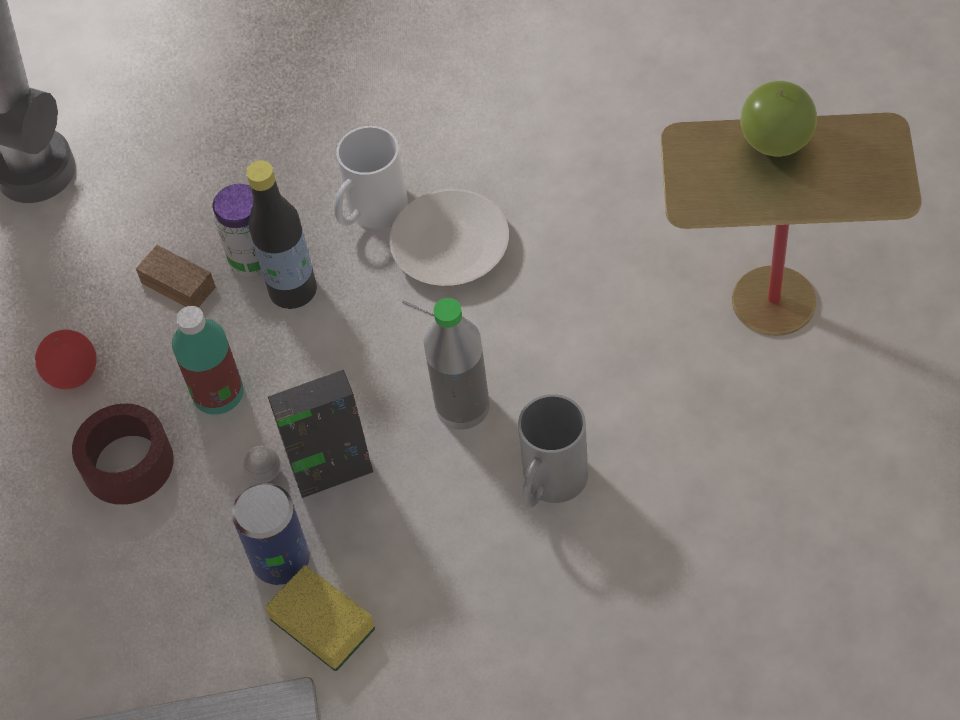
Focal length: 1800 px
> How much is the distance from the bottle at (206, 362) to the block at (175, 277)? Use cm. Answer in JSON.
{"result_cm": 21}
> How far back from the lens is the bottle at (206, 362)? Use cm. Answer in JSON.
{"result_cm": 203}
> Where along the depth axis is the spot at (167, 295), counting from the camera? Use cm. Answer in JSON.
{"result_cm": 221}
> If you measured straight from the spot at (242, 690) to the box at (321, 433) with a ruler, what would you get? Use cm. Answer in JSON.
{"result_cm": 29}
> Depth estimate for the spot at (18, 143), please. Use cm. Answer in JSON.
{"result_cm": 221}
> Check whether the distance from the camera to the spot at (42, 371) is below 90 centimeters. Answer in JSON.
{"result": false}
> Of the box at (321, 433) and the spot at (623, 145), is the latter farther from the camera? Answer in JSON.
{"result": true}
